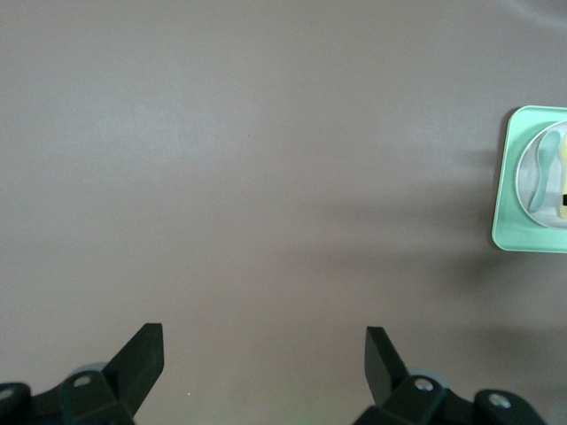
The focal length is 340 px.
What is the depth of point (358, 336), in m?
0.664
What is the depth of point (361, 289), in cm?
65.1
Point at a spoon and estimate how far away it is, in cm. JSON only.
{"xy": [547, 146], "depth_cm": 60.9}
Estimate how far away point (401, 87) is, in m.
0.604
